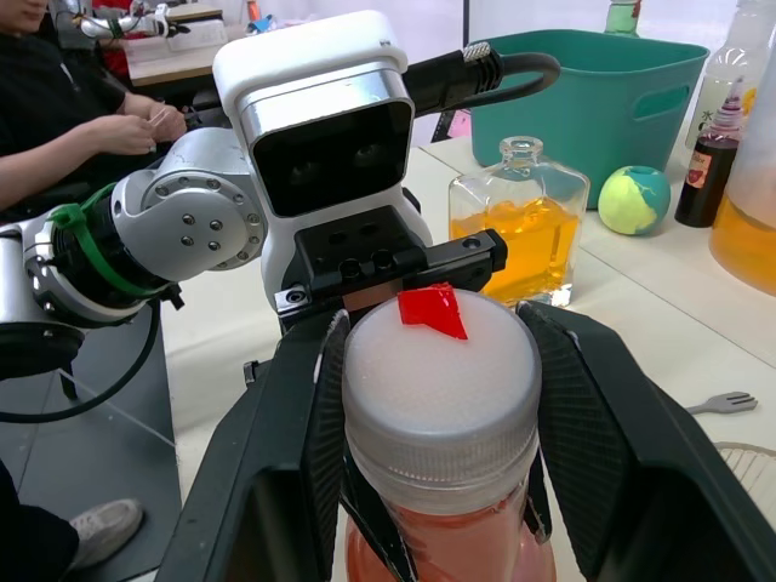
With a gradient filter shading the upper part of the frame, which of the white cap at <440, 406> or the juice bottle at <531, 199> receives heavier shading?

the juice bottle

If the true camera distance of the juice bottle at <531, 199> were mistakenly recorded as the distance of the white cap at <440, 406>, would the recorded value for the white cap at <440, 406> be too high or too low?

too high

